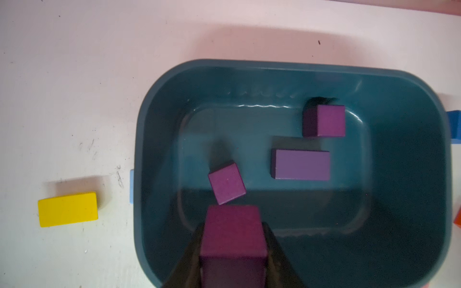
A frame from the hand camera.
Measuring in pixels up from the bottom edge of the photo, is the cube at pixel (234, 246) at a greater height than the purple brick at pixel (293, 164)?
no
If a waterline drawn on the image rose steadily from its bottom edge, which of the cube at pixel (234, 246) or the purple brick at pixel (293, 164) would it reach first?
the cube
